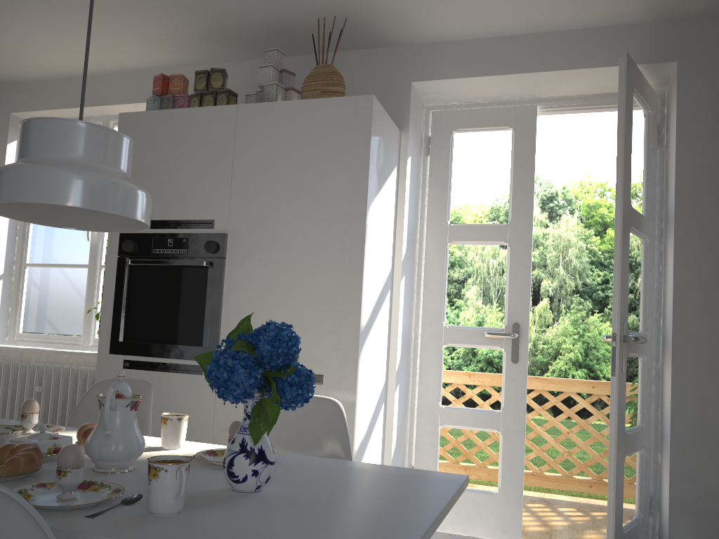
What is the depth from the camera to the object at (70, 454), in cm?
116.3
